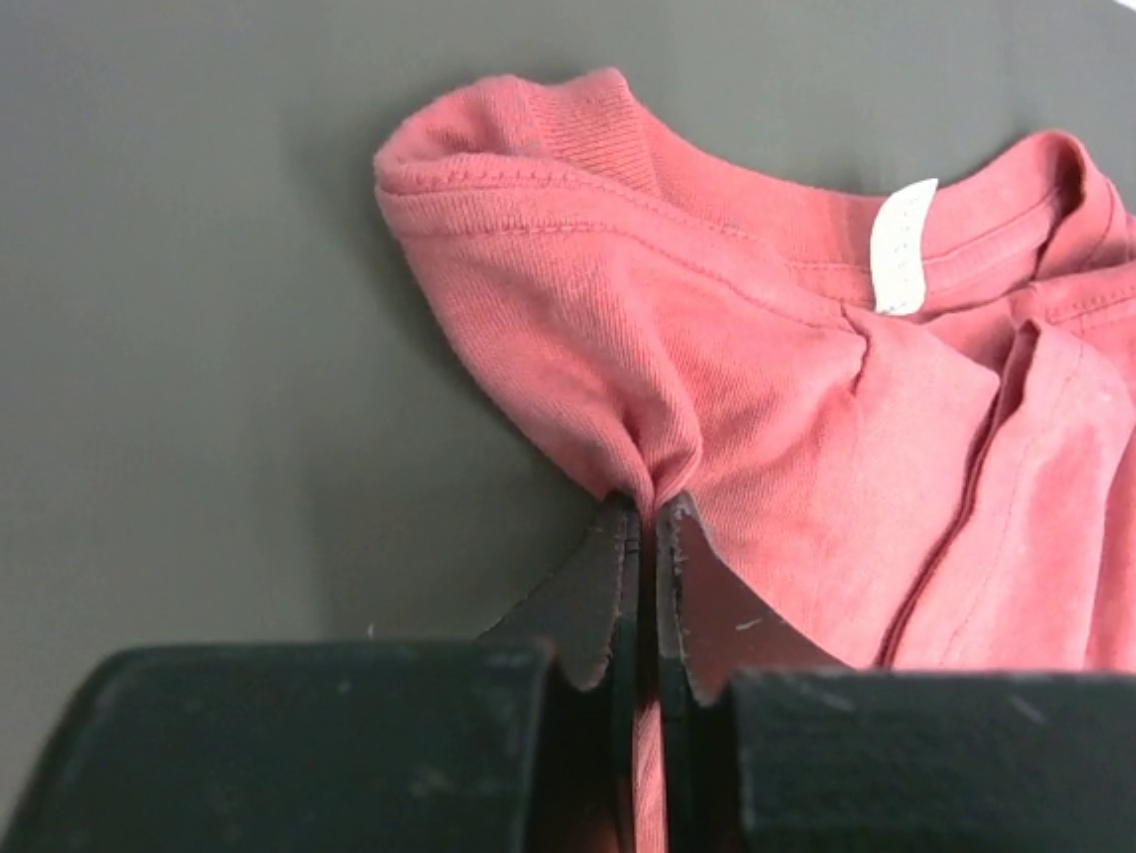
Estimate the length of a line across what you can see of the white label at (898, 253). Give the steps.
True size ≈ 3.1 cm
Opposite edges: (892, 314), (906, 186)
Apparent size = sqrt((906 - 892)^2 + (314 - 186)^2) = 129 px
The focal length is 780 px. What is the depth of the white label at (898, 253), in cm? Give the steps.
Depth = focal length * true size / apparent size = 780 * 3.1 / 129 = 18.7 cm
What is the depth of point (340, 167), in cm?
11.9
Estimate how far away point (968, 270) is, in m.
0.205
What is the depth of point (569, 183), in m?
0.129
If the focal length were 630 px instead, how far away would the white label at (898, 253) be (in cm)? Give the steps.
Depth = focal length * true size / apparent size = 630 * 3.1 / 129 = 15.1 cm
